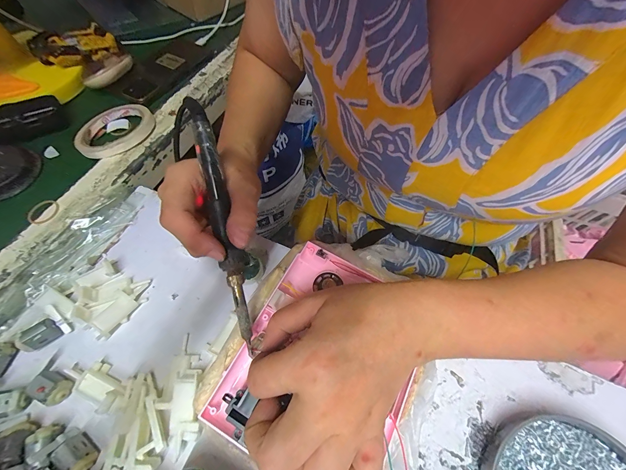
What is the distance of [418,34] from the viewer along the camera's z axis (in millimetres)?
165

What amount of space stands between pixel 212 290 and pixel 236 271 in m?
0.090

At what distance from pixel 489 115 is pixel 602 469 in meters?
0.280

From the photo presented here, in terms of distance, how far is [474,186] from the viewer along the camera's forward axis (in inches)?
7.70

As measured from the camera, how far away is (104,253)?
28.7cm

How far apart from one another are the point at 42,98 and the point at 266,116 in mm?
323

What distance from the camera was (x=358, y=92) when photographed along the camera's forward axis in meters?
0.196

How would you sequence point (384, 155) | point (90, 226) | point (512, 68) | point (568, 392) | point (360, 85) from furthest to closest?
point (90, 226) > point (568, 392) > point (384, 155) > point (360, 85) > point (512, 68)

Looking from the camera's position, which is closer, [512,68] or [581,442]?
[512,68]

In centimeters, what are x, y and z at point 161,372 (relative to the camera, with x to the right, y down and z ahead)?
(-13.6, 12.4, 23.7)

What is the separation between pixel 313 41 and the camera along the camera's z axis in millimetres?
198

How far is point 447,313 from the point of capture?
6.86 inches

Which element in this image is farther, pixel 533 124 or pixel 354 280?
pixel 354 280

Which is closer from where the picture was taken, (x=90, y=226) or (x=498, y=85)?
(x=498, y=85)

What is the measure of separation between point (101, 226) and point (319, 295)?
263mm

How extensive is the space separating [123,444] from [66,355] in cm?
10.4

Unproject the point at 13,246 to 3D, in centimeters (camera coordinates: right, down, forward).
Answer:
(-30.6, 1.2, 26.9)

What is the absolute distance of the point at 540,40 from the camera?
0.439 feet

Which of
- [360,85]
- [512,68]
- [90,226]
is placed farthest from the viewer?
[90,226]

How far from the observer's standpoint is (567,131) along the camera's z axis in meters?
0.151

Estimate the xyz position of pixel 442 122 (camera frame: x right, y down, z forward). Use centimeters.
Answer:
(8.7, -7.6, 17.7)

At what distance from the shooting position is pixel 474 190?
198 millimetres

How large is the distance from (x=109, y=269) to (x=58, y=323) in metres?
0.060
